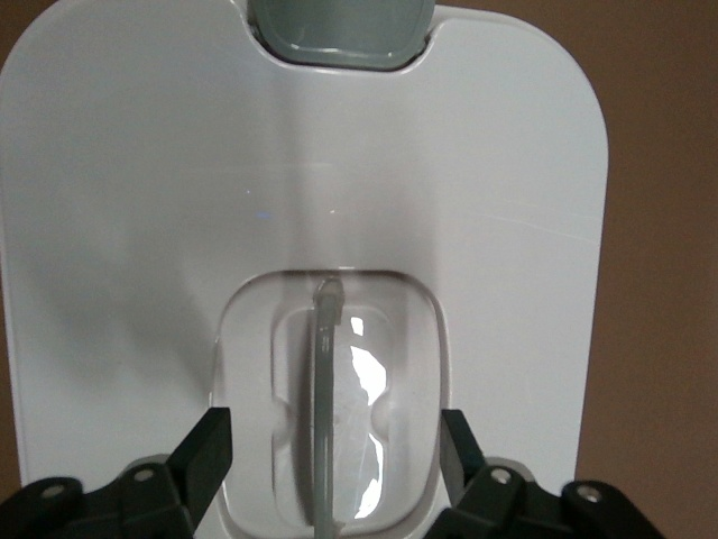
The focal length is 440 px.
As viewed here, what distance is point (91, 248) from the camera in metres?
0.153

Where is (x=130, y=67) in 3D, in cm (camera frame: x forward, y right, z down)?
(14.4, -7.7, -6.9)

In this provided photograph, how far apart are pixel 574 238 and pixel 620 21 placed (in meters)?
0.257

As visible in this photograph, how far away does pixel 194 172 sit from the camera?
0.504ft

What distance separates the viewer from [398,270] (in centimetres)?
17.3

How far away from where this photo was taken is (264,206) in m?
0.160

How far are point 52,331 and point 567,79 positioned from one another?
0.712ft

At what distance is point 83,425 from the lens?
6.41 inches

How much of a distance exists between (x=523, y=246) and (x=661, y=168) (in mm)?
265

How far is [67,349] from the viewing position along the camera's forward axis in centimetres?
15.7

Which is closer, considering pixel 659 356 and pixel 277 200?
pixel 277 200

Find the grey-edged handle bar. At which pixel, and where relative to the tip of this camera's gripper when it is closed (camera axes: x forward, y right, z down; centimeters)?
(327, 361), offset (0.6, -0.4, -2.8)

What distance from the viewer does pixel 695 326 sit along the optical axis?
38.9 cm

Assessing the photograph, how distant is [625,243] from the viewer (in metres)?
0.363

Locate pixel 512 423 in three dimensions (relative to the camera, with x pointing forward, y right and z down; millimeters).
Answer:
(194, 67, 67)

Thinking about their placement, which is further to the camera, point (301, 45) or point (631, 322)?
point (631, 322)

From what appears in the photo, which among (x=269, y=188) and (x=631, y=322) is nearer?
(x=269, y=188)

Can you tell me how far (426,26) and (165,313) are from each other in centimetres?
14.2
